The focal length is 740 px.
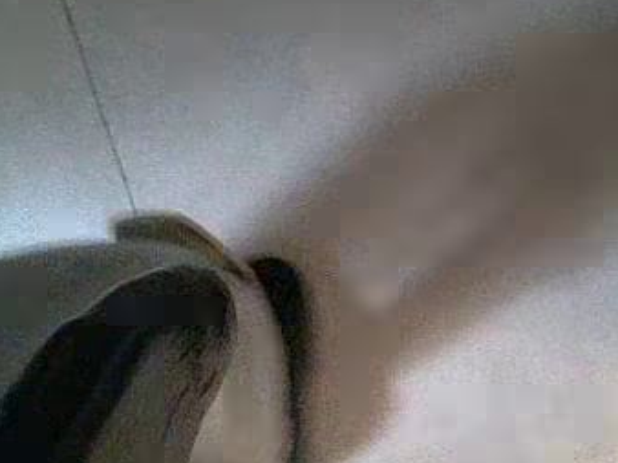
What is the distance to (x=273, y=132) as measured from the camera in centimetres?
63.2

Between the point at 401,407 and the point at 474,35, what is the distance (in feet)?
1.077

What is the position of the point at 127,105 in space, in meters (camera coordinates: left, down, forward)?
(0.146, -0.103, 0.626)

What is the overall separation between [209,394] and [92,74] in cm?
56.3

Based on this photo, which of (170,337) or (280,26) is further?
(280,26)

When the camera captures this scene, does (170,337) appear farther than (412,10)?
No

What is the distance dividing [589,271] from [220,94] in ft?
1.168

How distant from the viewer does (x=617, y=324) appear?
2.091 ft

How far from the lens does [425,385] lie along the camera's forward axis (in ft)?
2.100

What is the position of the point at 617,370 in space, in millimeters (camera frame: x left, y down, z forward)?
(-277, 125, 639)

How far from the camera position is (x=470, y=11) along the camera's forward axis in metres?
0.626

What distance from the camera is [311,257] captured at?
636 millimetres

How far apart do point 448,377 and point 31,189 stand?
14.99 inches

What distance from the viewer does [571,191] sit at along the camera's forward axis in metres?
0.636

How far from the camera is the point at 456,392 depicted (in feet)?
2.100

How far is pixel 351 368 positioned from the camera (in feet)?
2.100

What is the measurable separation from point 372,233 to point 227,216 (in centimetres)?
12.2

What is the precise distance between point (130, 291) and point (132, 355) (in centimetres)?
1.9

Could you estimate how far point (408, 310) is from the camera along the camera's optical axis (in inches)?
25.14

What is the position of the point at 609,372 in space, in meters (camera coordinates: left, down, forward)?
(-0.270, 0.127, 0.639)

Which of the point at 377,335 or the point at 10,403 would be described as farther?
the point at 377,335
